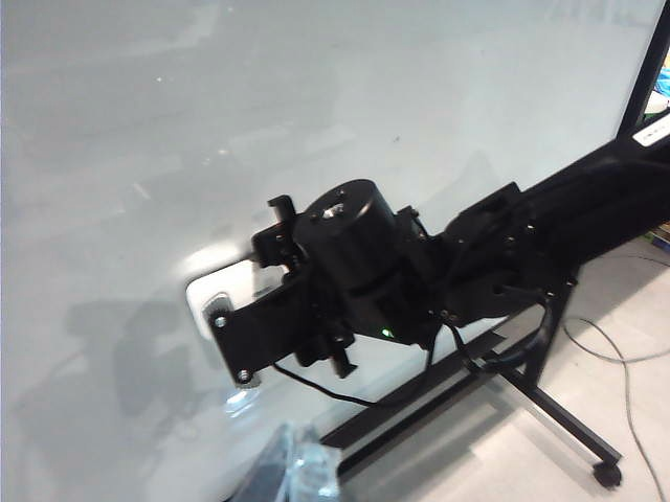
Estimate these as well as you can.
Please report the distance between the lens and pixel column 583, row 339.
around 159.5 centimetres
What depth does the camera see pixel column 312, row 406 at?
around 67.7 centimetres
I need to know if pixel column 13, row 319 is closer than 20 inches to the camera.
yes
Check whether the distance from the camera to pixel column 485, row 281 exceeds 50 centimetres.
no
